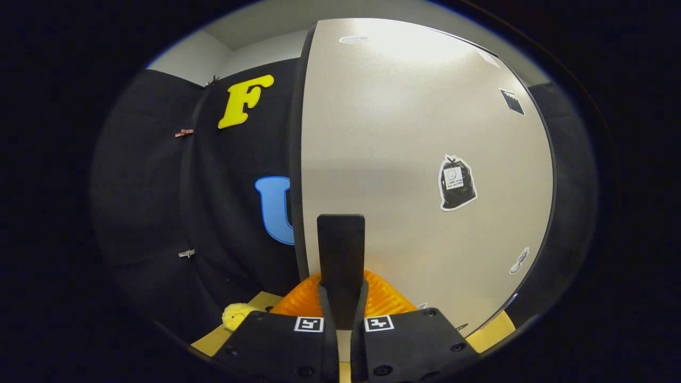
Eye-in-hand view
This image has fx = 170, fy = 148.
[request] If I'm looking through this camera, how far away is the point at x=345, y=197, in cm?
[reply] 14.6cm
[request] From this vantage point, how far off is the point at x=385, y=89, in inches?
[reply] 5.2in
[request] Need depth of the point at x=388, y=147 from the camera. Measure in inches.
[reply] 5.5in
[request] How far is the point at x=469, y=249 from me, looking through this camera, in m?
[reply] 0.147m
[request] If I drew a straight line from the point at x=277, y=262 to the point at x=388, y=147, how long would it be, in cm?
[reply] 73.6cm
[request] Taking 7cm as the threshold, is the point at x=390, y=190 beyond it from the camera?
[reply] Yep
